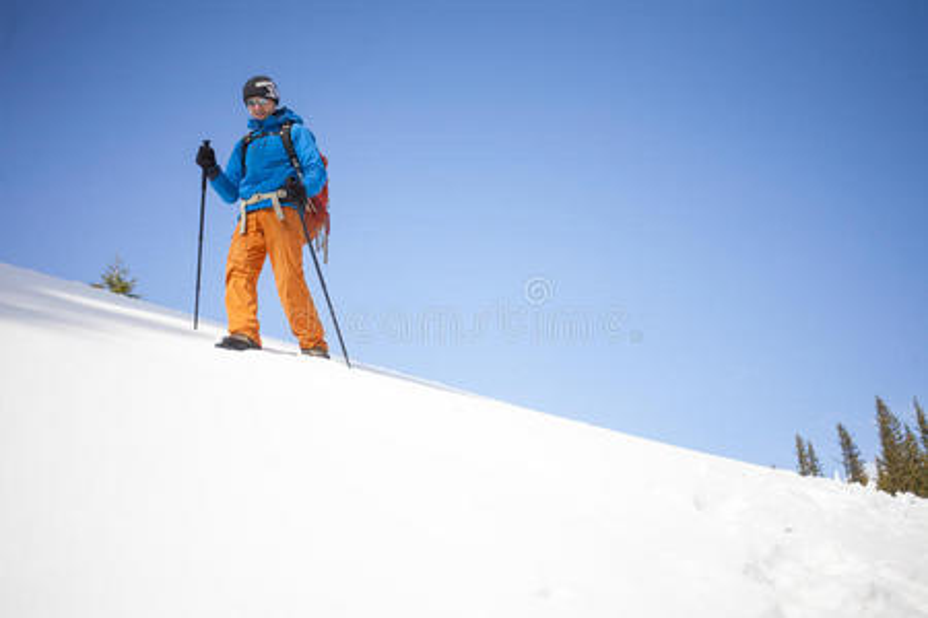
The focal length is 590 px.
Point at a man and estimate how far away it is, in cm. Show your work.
Position in the image: (269, 217)
Edges: (260, 345), (264, 77)
Span in pixels = √((264 - 260)² + (345 - 77)²) = 268 px
Real span ≈ 167.6 cm
Depth = focal length × real span / span in pixels = 590 × 167.6 / 268 = 369.0 cm
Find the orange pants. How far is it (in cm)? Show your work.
Position in the image: (285, 277)
Edges: (256, 211), (302, 347)
Span in pixels = √((302 - 256)² + (347 - 211)²) = 144 px
Real span ≈ 88.9 cm
Depth = focal length × real span / span in pixels = 590 × 88.9 / 144 = 364.2 cm
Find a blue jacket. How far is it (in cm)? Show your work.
Position in the image: (271, 161)
Edges: (217, 192), (314, 136)
Span in pixels = √((314 - 217)² + (192 - 136)²) = 112 px
Real span ≈ 70.7 cm
Depth = focal length × real span / span in pixels = 590 × 70.7 / 112 = 372.4 cm
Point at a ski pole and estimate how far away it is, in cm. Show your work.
Position in the image: (201, 244)
Edges: (194, 328), (205, 141)
Span in pixels = √((205 - 194)² + (328 - 141)²) = 187 px
Real span ≈ 128.8 cm
Depth = focal length × real span / span in pixels = 590 × 128.8 / 187 = 406.4 cm
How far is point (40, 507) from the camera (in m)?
1.422
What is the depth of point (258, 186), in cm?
373.8
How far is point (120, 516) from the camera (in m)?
1.456
